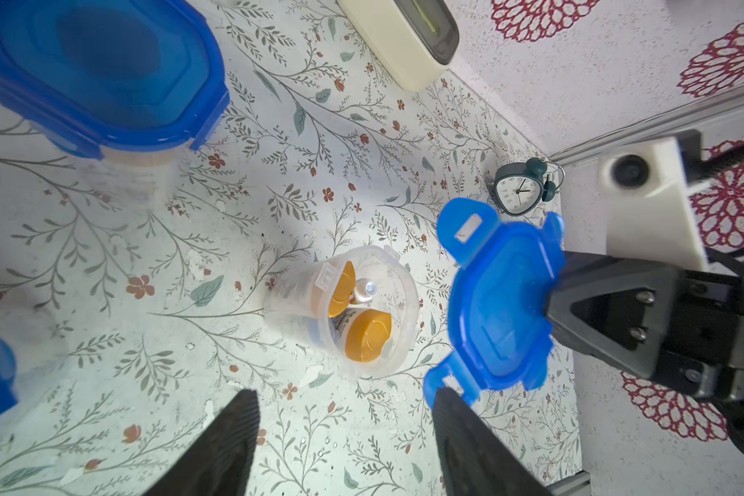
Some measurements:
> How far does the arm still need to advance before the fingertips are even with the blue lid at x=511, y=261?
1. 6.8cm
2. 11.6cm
1
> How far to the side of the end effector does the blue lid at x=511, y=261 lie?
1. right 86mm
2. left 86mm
1
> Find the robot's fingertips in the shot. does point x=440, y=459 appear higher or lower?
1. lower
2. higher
1
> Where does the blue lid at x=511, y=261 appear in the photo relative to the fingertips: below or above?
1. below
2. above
2
